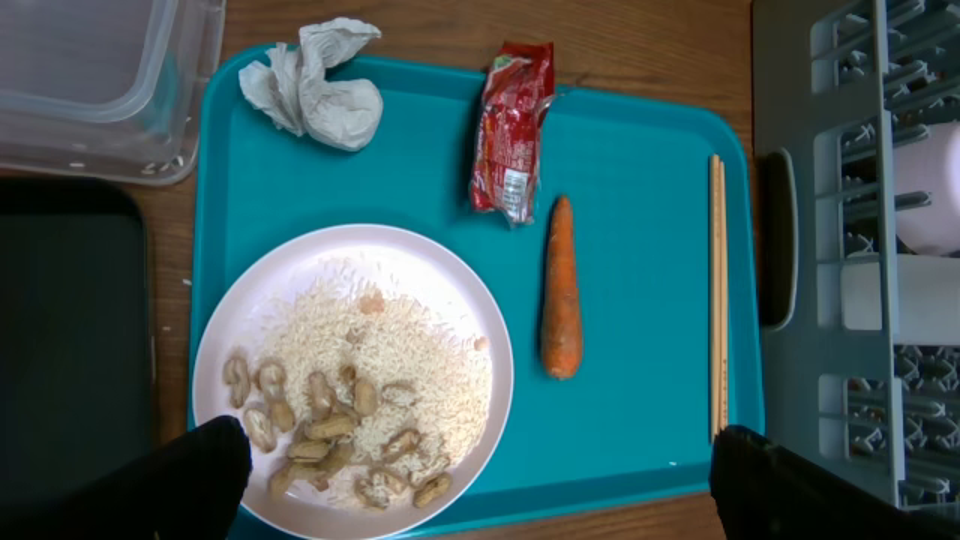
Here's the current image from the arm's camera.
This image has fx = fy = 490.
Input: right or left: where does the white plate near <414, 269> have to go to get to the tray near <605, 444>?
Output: right
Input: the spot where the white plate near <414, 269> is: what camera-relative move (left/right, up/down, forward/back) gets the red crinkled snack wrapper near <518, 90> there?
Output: left: 0.068 m, down: 0.124 m, back: 0.023 m
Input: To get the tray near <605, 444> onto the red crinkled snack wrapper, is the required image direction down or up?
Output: up
